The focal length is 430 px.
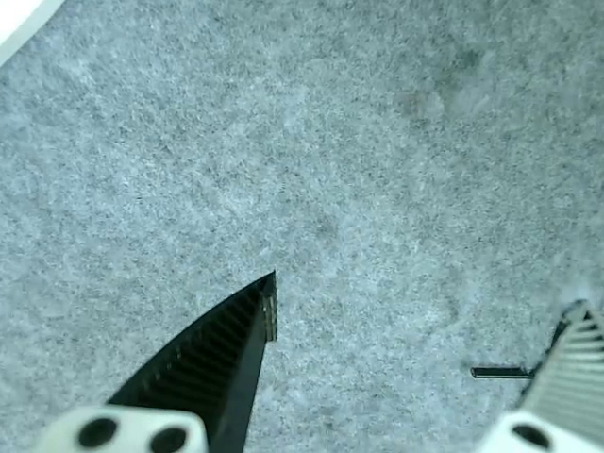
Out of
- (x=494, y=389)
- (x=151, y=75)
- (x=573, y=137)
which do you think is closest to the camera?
(x=151, y=75)

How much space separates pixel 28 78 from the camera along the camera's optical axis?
154mm

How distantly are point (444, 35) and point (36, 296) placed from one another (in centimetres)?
19.9

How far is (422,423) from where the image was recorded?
0.764 ft

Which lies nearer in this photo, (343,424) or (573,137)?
(573,137)

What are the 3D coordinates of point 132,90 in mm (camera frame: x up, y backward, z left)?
(51, -158, 63)

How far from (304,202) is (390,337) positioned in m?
0.083

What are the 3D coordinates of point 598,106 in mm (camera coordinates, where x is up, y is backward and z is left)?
(49, -173, -120)

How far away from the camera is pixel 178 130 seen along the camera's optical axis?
6.47 inches

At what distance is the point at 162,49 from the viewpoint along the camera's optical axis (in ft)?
0.504

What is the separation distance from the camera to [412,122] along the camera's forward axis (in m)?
0.170

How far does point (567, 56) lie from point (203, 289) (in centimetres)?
17.6

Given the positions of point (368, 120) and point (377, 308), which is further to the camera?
point (377, 308)

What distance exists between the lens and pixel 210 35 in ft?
0.501

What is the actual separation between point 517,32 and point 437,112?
0.040m

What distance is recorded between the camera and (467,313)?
208mm

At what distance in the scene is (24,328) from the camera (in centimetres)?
19.3

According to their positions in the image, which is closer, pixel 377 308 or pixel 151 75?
pixel 151 75

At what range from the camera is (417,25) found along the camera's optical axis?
6.16 inches

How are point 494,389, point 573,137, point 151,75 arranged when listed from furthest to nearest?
point 494,389
point 573,137
point 151,75

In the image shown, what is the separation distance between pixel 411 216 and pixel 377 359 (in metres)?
0.077

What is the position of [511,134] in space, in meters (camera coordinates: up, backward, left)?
(0.038, -0.175, -0.085)
